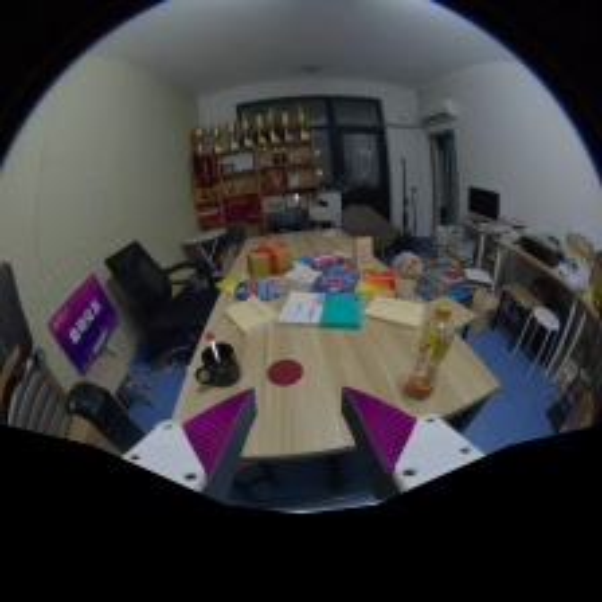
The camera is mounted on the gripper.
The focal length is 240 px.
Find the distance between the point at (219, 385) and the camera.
0.54 m
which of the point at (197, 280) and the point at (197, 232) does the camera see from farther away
The point at (197, 232)
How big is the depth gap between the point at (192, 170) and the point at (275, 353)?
2.12 m
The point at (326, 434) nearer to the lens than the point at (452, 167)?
Yes
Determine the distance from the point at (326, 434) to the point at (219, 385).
0.29 m
